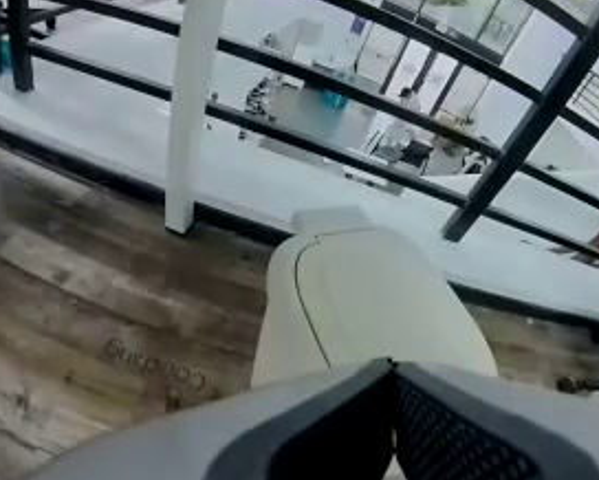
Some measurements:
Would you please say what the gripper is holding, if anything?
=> The gripper does not appear to be holding anything.
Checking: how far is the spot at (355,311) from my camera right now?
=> I'd say 14 inches.
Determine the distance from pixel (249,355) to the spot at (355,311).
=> That's roughly 17 inches.
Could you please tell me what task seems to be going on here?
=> No clear task; possibly moving or idling
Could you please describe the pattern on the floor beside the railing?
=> The floor has a brown wood-grain plank pattern.
